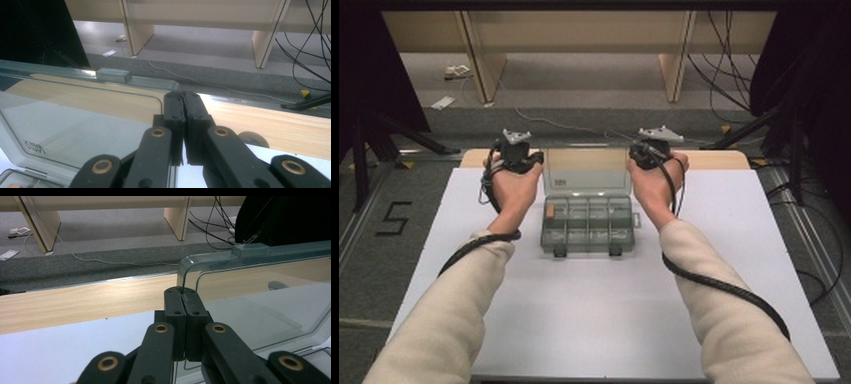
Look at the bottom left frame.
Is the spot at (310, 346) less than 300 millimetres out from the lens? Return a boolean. true
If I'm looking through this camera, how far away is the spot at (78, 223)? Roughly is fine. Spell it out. one thousand seven hundred ninety-four millimetres
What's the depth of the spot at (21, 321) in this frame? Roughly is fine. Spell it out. two hundred sixty millimetres
